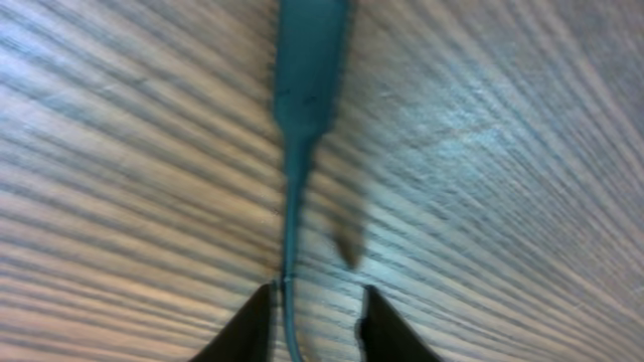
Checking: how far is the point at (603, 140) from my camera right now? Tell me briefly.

About 8 centimeters.

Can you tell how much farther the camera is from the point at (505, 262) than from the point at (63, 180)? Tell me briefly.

Looks like 3 centimeters.

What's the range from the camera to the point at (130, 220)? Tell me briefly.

Approximately 8 centimeters.

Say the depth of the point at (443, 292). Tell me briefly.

Around 11 centimeters.

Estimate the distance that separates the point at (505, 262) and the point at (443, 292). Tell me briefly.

Around 2 centimeters.

